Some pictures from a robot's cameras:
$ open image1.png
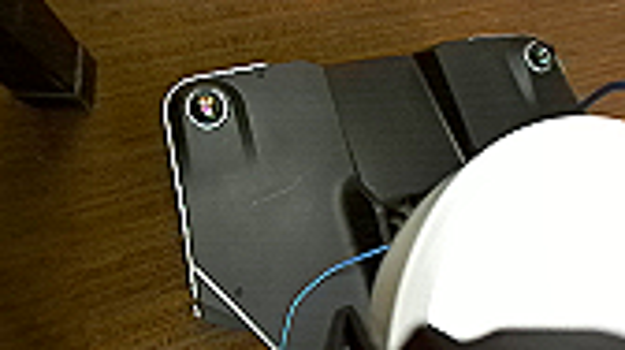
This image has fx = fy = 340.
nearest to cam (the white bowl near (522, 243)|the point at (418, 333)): The point at (418, 333)
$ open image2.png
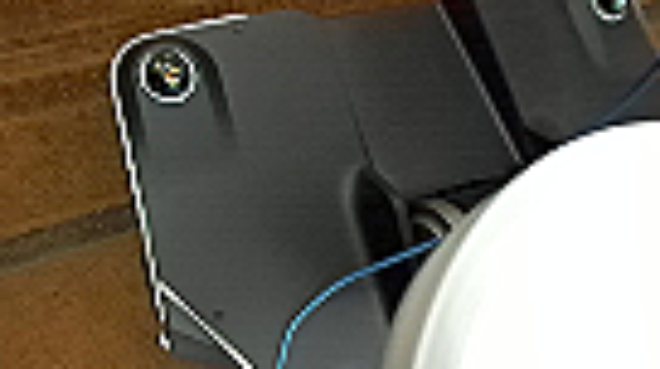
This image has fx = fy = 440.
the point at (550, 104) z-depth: 52 cm
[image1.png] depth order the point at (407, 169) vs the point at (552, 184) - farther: The point at (407, 169)
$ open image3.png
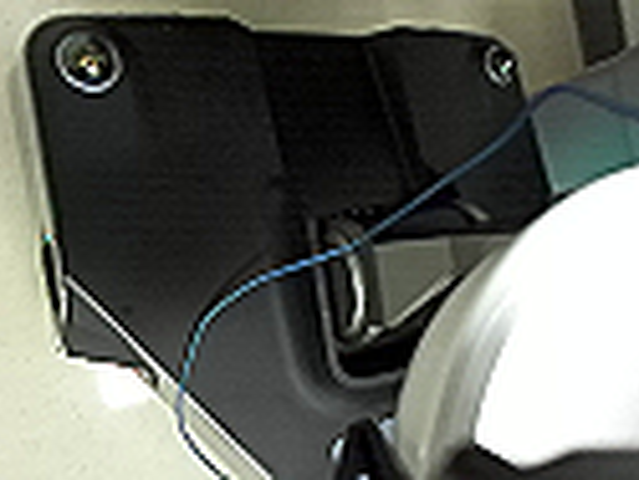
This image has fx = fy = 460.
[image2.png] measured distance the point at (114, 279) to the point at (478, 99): 57 cm
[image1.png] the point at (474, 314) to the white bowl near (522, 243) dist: 4 cm
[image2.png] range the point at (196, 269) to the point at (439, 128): 30 cm
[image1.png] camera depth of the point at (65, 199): 54 cm
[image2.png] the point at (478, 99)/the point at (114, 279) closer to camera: The point at (478, 99)
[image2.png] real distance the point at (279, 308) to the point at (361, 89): 25 cm
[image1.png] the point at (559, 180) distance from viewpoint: 14 cm
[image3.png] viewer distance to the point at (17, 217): 65 cm
